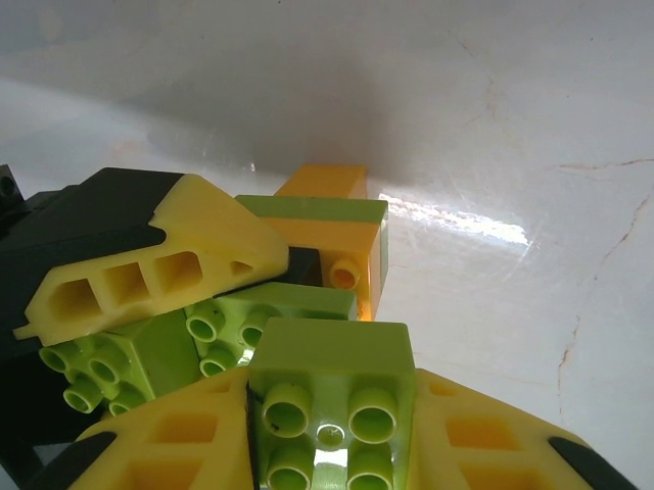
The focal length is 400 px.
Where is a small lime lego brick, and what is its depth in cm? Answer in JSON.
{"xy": [332, 383], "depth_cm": 7.3}
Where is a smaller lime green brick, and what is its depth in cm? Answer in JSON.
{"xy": [128, 364], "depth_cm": 10.2}
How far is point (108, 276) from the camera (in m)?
0.095
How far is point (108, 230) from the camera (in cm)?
9.1
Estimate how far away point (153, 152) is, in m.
0.219
